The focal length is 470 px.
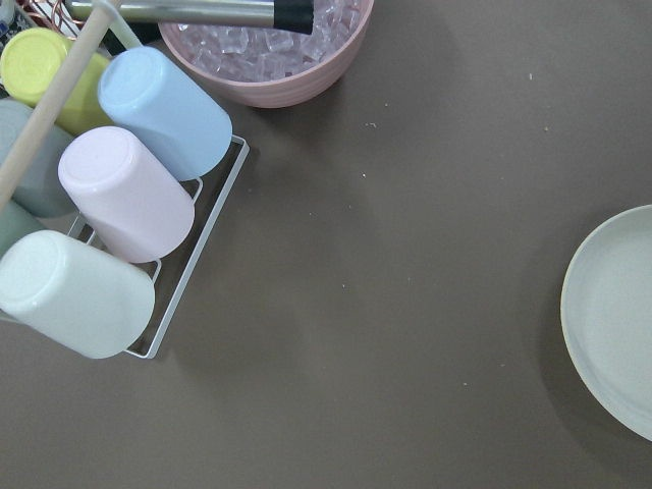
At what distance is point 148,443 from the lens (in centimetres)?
41.7

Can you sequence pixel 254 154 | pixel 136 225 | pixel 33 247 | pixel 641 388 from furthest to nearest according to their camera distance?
1. pixel 254 154
2. pixel 641 388
3. pixel 136 225
4. pixel 33 247

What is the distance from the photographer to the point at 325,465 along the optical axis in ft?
1.30

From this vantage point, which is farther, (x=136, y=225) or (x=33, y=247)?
(x=136, y=225)

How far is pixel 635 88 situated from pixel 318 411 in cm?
43.2

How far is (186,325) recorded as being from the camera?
1.452ft

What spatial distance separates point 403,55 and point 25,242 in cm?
38.9

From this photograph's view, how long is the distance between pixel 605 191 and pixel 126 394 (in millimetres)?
477

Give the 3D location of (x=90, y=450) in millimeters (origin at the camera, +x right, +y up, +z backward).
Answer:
(-210, -181, -420)

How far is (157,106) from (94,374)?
261 mm

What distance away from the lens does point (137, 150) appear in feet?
1.05

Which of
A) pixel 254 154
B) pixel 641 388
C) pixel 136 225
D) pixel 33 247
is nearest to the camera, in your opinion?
pixel 33 247

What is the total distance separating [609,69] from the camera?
468mm

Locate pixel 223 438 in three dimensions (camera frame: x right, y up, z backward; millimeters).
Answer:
(-89, -166, -412)

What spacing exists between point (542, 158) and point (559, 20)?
158mm

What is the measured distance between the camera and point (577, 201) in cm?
43.8

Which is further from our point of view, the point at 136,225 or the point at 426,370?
the point at 426,370

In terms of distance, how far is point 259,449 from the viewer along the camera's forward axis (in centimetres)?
40.6

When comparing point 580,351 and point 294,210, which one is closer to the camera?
point 580,351

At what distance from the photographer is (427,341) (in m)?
0.42

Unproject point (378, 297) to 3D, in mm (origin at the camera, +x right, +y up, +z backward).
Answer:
(47, -46, -431)

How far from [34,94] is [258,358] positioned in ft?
0.89

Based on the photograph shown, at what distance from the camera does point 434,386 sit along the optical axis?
1.332ft
